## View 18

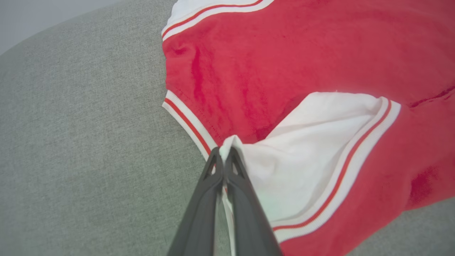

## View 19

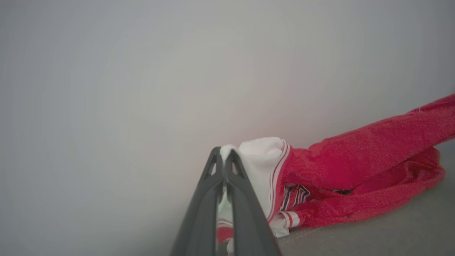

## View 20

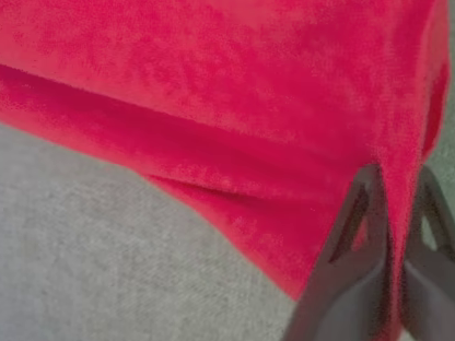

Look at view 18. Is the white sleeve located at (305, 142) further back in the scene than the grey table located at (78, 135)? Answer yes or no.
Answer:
no
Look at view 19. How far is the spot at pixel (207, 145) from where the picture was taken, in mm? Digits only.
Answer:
264
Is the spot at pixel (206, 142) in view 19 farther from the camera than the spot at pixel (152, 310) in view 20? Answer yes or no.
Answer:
yes
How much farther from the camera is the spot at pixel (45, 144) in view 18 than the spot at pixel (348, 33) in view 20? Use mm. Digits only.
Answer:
74
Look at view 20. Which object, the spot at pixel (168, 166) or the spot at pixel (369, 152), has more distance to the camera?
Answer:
spot at pixel (168, 166)
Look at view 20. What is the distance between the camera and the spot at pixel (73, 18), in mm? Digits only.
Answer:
130
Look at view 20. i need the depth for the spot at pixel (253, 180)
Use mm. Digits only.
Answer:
117
